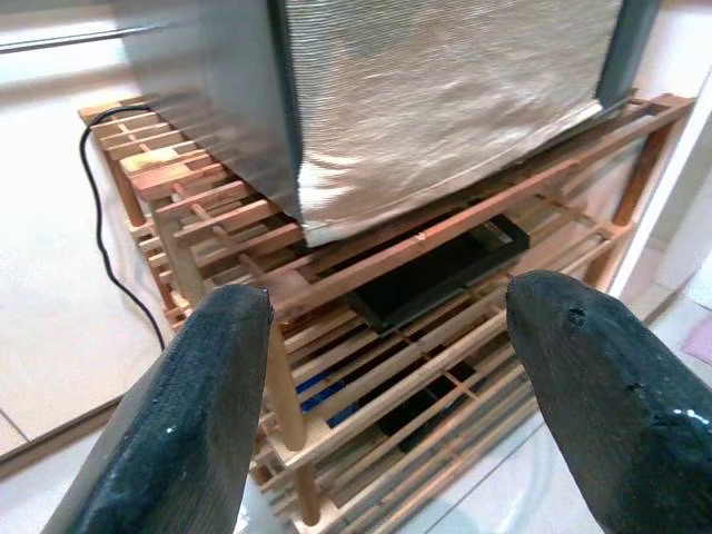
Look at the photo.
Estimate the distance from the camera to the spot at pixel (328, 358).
53 centimeters
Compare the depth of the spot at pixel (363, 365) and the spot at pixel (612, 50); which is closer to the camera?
the spot at pixel (612, 50)
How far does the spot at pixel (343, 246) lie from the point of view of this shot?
33 centimeters
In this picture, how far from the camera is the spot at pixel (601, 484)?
7 centimeters
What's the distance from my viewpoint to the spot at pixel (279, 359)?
33 centimeters
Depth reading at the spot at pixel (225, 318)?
8 centimeters
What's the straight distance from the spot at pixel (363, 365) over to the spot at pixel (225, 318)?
46 centimeters
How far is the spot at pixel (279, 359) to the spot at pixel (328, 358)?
21 centimeters
